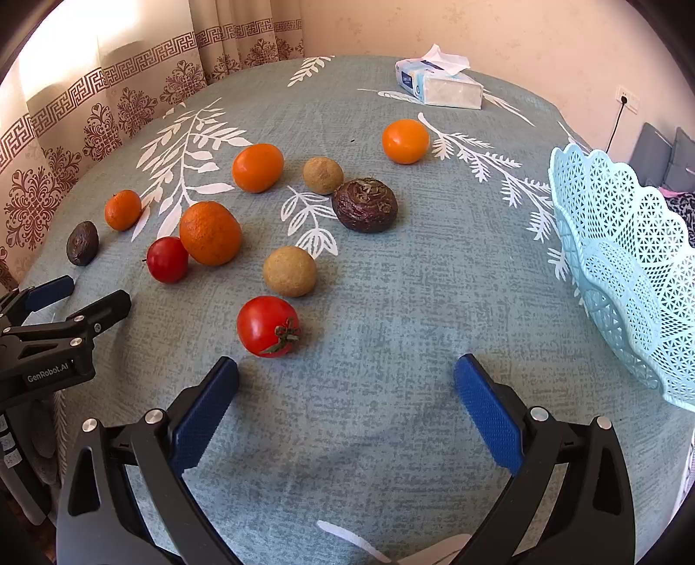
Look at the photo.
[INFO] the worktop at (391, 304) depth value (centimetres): 13
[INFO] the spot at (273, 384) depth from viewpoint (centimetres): 11
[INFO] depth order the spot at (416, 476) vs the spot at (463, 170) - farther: spot at (463, 170)
